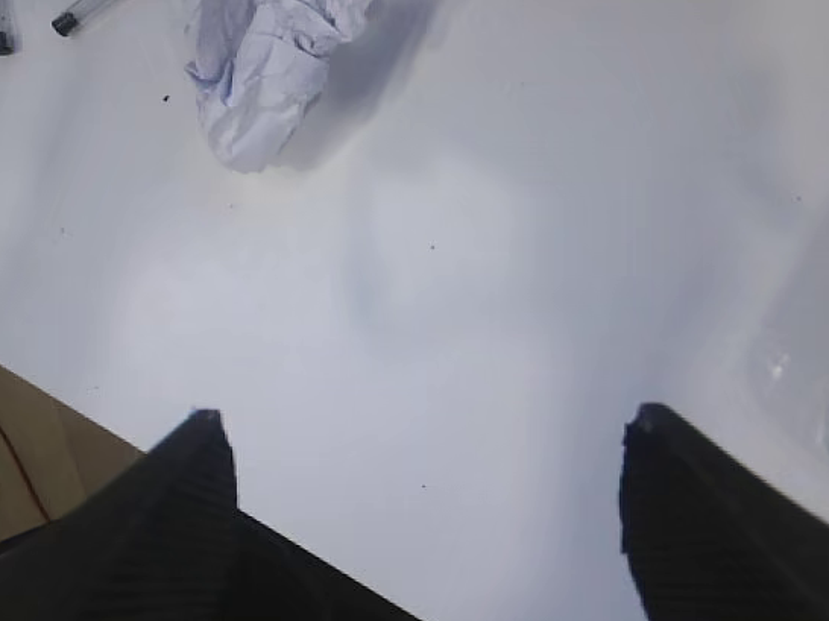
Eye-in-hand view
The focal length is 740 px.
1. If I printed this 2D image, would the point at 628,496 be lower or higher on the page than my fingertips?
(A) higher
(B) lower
B
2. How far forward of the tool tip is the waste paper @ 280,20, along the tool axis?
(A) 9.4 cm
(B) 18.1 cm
B
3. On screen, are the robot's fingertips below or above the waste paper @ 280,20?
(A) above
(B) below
B
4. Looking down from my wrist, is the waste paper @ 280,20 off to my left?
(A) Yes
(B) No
A
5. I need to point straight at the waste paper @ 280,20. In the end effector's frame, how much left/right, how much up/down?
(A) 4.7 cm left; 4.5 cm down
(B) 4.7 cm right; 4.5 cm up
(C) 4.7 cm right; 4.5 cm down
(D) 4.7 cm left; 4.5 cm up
D
